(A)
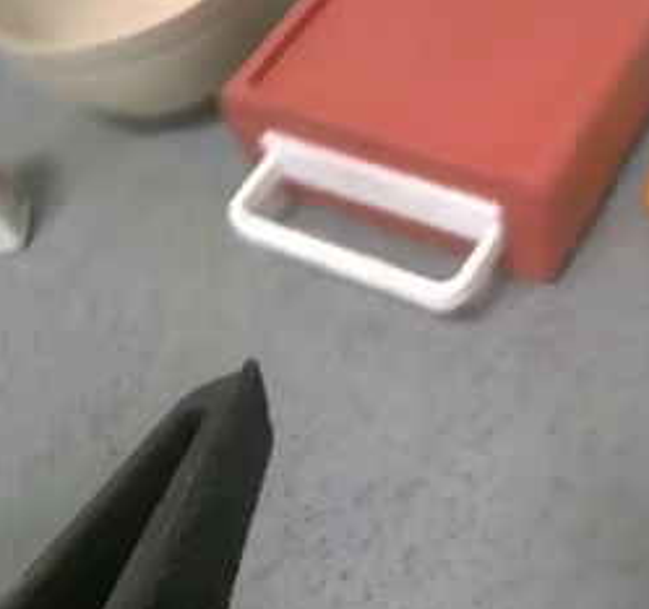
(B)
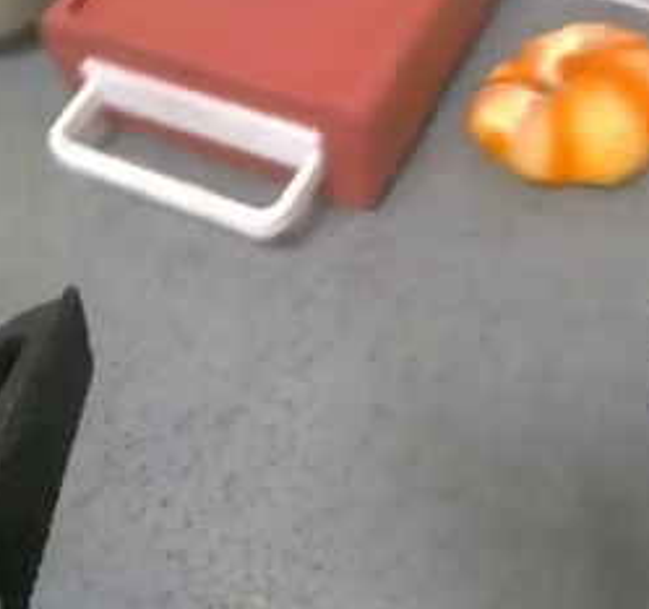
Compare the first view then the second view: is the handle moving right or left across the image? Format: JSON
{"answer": "left"}
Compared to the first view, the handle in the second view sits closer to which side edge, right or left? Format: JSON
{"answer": "left"}
